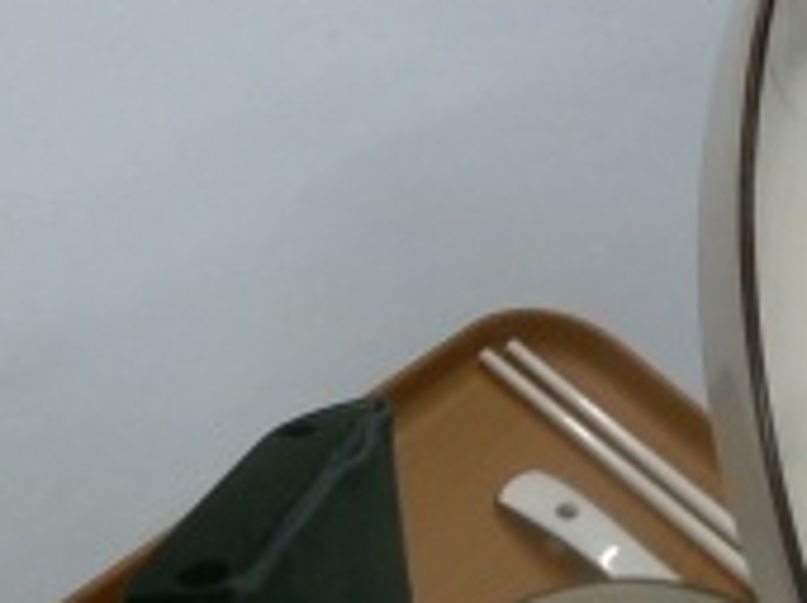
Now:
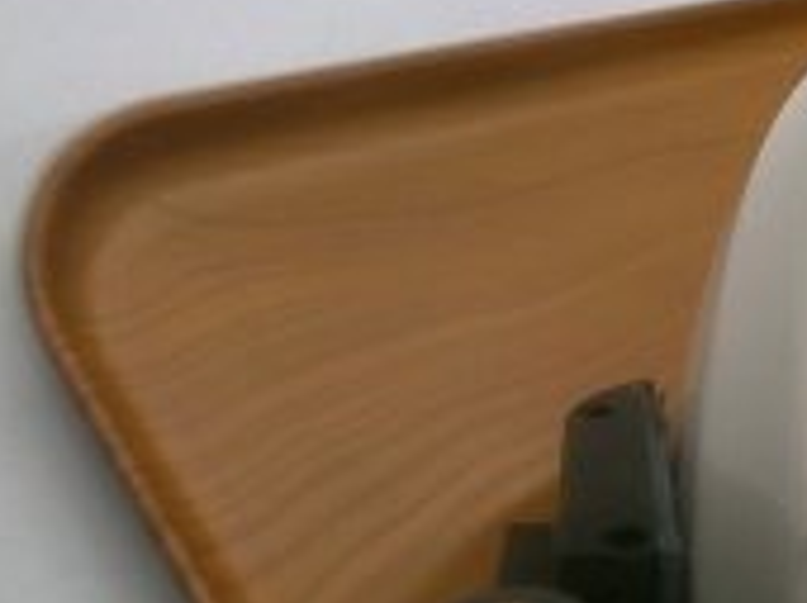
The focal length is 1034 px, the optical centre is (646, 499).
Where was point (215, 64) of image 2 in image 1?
out of view
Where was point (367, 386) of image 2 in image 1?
out of view
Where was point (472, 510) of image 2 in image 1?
out of view
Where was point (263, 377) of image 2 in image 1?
out of view
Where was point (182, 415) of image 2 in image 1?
out of view
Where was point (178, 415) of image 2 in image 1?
out of view
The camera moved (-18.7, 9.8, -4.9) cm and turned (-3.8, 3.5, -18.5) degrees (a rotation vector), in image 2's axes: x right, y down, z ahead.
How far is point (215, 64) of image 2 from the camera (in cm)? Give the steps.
Same point in image 1: out of view, so can't triangulate
Estimated depth ≈ 18.3 cm
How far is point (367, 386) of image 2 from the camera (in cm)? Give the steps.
Same point in image 1: out of view, so can't triangulate
Estimated depth ≈ 17.2 cm
